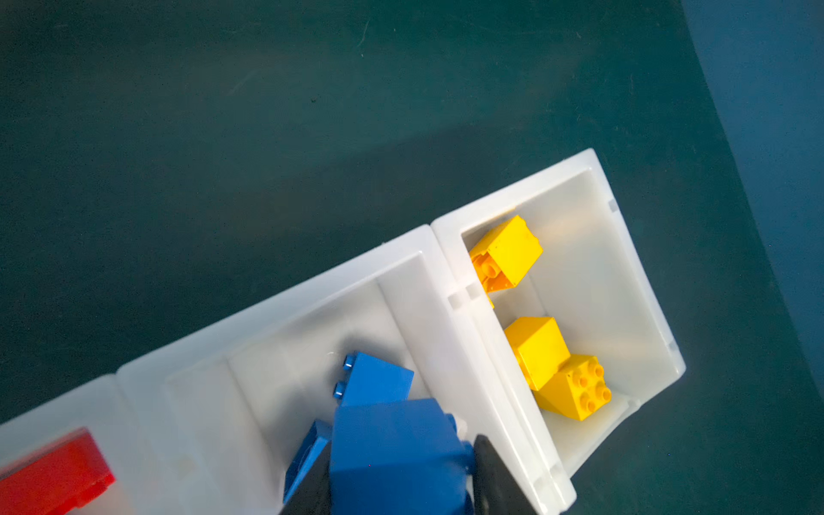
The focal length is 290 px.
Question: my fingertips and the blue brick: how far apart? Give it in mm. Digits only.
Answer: 16

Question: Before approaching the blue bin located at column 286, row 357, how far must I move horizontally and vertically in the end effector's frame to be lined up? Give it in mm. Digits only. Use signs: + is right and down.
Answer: (-70, 29)

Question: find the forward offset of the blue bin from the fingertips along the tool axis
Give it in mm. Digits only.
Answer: 73

